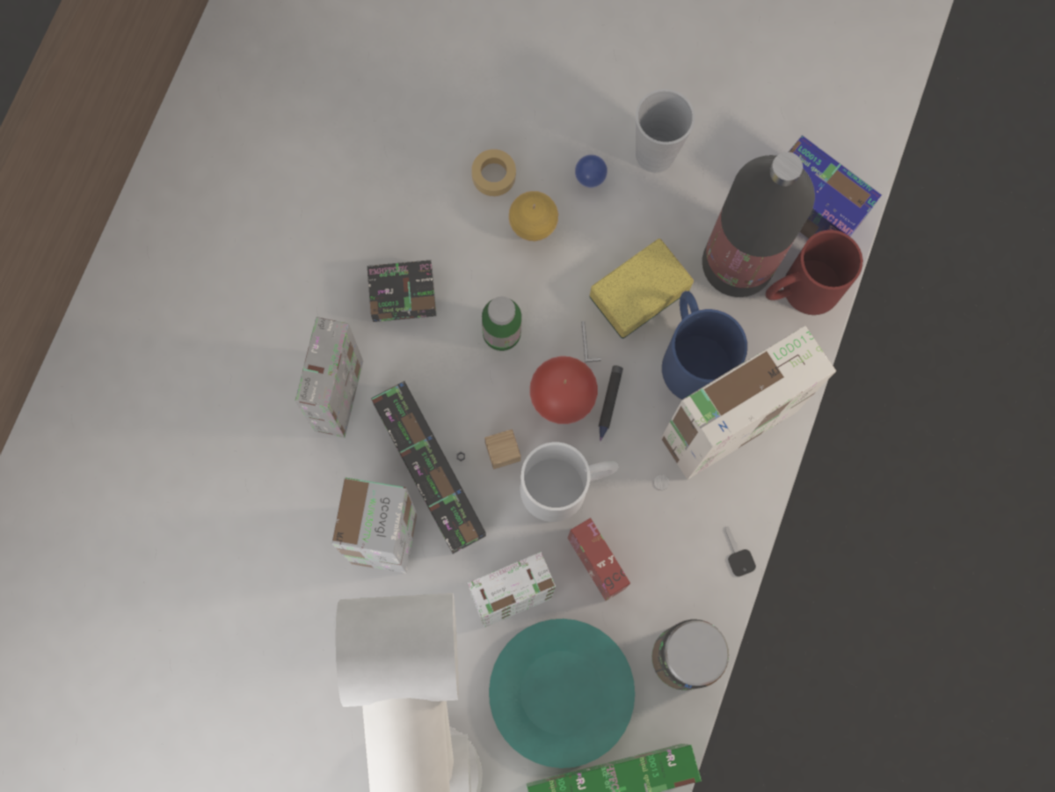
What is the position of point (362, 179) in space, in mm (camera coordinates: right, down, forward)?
(-201, -265, 1757)

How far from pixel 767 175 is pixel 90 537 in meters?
0.86

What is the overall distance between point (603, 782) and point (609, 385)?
17.92 inches

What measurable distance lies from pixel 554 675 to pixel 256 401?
0.47 meters

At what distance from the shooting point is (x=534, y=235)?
1.70 metres

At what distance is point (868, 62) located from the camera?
5.911 ft

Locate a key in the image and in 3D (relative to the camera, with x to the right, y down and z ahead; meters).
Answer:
(739, 558), at (0.245, 0.187, 1.659)

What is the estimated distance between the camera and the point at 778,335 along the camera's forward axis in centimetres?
172.2

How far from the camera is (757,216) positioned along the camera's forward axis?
4.899 feet

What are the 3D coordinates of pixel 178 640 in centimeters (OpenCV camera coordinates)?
(-39.6, 27.7, 163.2)

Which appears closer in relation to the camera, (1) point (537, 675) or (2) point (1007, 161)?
(1) point (537, 675)

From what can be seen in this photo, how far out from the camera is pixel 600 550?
1584mm

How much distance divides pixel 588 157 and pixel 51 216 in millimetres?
621

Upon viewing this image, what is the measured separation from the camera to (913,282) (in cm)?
272.7

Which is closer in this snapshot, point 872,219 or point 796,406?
point 796,406

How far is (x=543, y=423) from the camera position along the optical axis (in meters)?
1.69

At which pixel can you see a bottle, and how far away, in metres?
(758, 223), 1.499 metres

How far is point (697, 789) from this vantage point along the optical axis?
2.52 m

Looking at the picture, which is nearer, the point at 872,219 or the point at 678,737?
the point at 678,737
